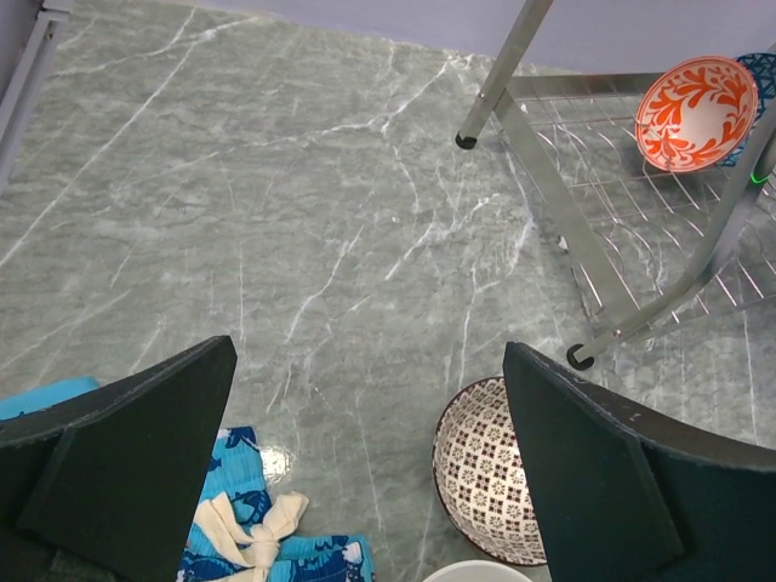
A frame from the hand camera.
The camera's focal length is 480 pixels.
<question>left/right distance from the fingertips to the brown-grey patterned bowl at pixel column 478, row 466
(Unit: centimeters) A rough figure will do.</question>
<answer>right: 7 cm</answer>
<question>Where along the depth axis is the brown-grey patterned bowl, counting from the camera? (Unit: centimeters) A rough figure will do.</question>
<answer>35 cm</answer>
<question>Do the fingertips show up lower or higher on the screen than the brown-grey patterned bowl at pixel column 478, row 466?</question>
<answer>higher</answer>
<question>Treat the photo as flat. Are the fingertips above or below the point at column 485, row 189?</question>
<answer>below</answer>
